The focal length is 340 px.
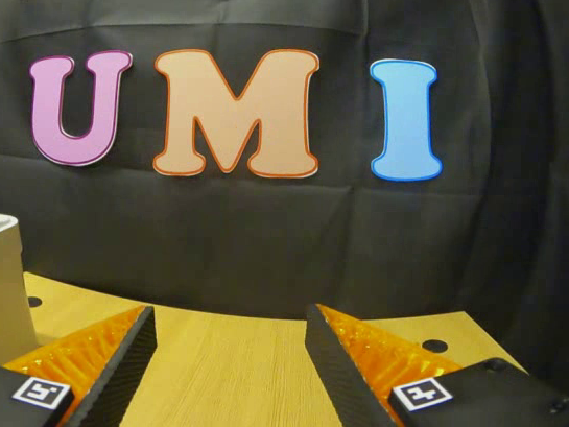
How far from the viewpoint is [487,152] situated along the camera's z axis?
621 millimetres

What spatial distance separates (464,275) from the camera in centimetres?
65.9

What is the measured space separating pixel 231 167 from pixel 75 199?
1.153ft

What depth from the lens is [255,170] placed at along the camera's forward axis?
2.070ft

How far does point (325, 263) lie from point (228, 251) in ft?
0.616

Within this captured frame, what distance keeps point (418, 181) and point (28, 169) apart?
84.6 cm

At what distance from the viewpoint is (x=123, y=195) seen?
63.7 centimetres

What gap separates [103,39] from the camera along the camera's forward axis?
59.3 centimetres

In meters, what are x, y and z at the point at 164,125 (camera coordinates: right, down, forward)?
(-0.230, -0.194, 0.619)

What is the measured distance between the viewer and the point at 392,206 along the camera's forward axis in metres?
0.638

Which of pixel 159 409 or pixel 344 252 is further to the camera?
pixel 344 252

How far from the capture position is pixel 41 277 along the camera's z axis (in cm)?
66.3

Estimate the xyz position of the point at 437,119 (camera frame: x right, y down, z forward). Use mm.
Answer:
(314, -202, 619)

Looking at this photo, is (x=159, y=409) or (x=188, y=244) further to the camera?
(x=188, y=244)

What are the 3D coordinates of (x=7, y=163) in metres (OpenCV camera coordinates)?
(-0.653, -0.125, 0.618)

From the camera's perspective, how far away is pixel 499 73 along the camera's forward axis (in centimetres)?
59.9

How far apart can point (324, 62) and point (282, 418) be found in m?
0.674

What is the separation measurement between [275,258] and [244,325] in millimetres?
156

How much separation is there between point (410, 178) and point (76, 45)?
0.796 m

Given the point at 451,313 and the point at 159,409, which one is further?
the point at 451,313

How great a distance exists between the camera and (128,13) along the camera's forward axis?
588 mm
